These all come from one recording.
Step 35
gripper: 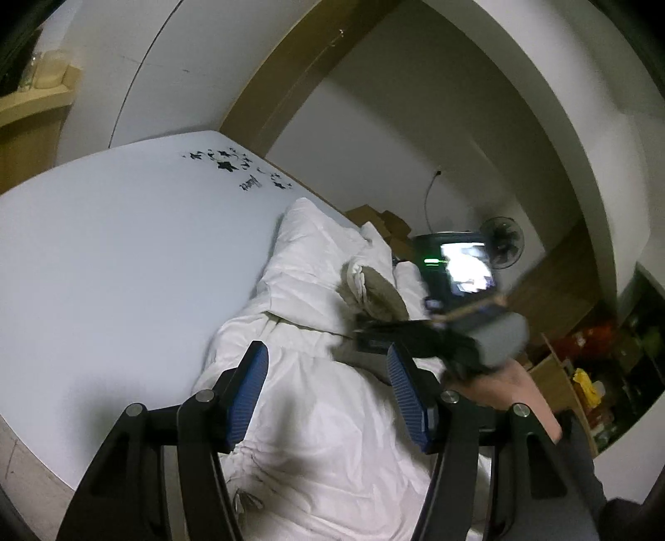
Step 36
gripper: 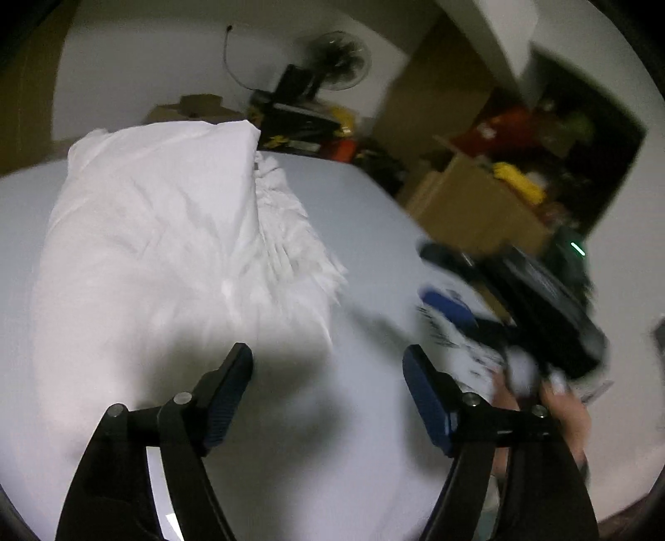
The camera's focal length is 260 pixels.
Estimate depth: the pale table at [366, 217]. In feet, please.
The distance between the lens and the pale table at [366, 217] is 1.8 feet.
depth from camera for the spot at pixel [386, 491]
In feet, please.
The depth of the spot at pixel [386, 491] is 0.6 feet.
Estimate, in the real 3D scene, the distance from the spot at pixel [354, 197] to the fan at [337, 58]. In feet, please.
In the real scene, the spot at pixel [354, 197] and the fan at [337, 58] are separated by 4.3 feet, point to point.
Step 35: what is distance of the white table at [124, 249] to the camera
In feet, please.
The white table at [124, 249] lies at roughly 0.7 feet from the camera.
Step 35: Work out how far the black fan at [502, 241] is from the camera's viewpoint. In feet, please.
The distance from the camera to the black fan at [502, 241] is 5.6 feet.
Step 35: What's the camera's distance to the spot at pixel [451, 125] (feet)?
The camera is separated from the spot at pixel [451, 125] by 5.1 feet.
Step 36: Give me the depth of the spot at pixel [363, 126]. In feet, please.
Relative to the camera, the spot at pixel [363, 126] sits at a depth of 7.1 feet.
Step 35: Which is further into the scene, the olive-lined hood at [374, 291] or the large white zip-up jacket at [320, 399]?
For the olive-lined hood at [374, 291] versus the large white zip-up jacket at [320, 399], the deeper object is the olive-lined hood.
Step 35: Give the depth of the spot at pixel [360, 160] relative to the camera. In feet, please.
The image puts the spot at pixel [360, 160] at a depth of 5.9 feet.
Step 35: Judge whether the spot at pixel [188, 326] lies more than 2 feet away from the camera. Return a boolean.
False
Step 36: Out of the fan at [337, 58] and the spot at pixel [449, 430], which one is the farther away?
Depth comparison of the fan at [337, 58] and the spot at pixel [449, 430]: the farther is the fan at [337, 58].
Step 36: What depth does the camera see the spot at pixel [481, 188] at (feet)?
The range from the camera to the spot at pixel [481, 188] is 4.3 feet.
